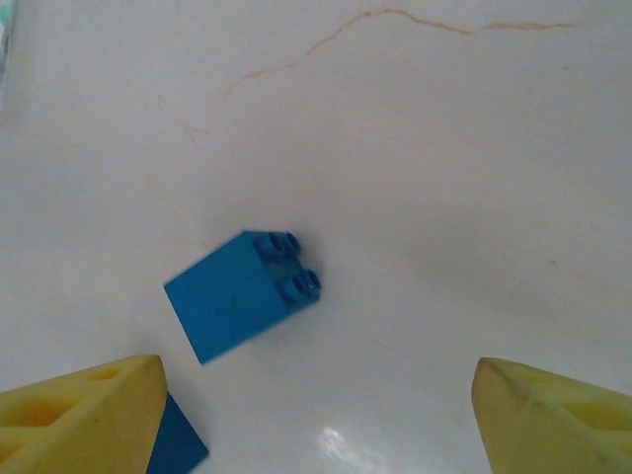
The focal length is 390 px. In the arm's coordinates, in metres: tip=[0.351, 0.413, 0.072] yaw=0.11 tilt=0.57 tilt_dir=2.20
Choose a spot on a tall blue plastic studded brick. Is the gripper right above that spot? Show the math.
Tall blue plastic studded brick: pixel (249, 283)
Spot straight below the gripper: (362, 330)
Error right in the picture: about -0.031 m
Error up in the picture: about 0.020 m
Picture right, in the arm's axes = (cos(yaw), sin(yaw)) = (cos(0.11), sin(0.11)) = (0.994, 0.110)
Picture up, in the arm's axes = (-sin(yaw), cos(yaw)) = (-0.110, 0.994)
Move = error right * picture right + error up * picture up = -0.031 * (0.994, 0.110) + 0.020 * (-0.110, 0.994) = (-0.033, 0.016) m
Goal = tip + move = (0.351, 0.413) + (-0.033, 0.016) = (0.318, 0.429) m
Length of the move = sqrt((-0.033)^2 + 0.016^2) = 0.037 m
Lined up (within 0.02 m)? 0.037 >= 0.02, so no
